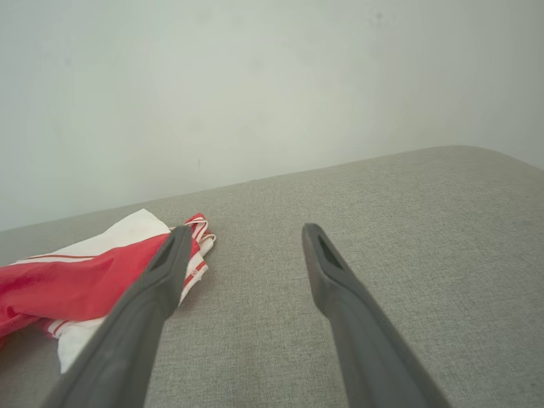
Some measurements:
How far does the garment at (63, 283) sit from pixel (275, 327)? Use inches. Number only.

7.1

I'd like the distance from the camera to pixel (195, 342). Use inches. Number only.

7.7

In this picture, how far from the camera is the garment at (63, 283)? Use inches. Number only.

8.5

